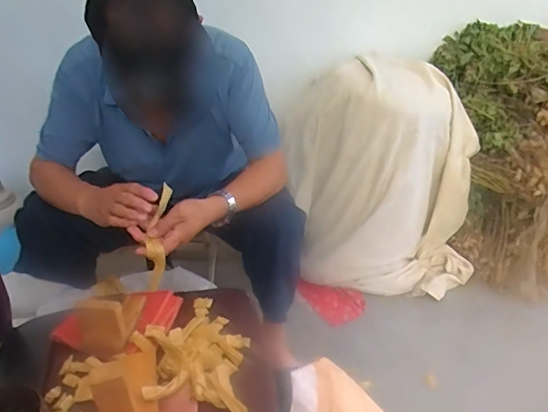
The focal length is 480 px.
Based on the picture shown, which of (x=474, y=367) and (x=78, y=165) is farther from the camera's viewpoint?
(x=474, y=367)

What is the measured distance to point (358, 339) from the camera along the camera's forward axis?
1365mm

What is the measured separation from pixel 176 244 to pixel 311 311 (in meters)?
0.749

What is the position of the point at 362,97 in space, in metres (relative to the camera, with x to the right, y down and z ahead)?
(0.228, -0.280, 1.254)

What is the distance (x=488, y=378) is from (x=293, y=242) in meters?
0.643

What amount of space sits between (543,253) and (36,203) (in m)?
1.450

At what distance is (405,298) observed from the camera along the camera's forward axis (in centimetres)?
148.3

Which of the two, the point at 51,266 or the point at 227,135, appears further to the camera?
the point at 51,266

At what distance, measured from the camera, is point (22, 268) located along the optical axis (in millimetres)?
1174

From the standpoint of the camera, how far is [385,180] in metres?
1.334

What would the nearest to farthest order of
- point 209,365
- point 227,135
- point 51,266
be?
point 209,365 → point 227,135 → point 51,266

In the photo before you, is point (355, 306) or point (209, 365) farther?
point (355, 306)

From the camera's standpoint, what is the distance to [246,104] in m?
1.000

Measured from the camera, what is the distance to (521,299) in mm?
1461

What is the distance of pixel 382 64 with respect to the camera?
57.16 inches

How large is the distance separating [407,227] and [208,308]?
0.797 meters

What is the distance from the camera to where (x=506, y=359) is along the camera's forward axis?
1.268m

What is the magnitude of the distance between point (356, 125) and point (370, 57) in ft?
1.104

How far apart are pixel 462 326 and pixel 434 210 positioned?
357 mm

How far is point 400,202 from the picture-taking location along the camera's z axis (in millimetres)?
1364

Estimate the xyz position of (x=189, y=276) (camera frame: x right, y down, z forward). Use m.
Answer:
(-0.181, 0.150, 1.036)

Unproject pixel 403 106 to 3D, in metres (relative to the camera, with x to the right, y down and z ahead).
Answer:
(0.336, -0.256, 1.256)

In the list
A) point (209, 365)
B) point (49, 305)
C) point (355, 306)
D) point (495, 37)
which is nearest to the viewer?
point (209, 365)
